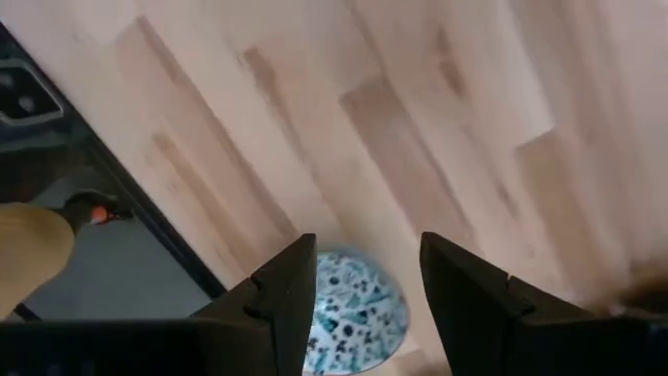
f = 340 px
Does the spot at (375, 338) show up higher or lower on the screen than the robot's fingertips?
lower
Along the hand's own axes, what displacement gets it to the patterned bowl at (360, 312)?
0.3 inches to the right, 6.1 inches down and 5.9 inches forward
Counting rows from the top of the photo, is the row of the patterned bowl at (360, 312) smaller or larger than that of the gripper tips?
larger
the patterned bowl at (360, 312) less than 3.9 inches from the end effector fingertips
no
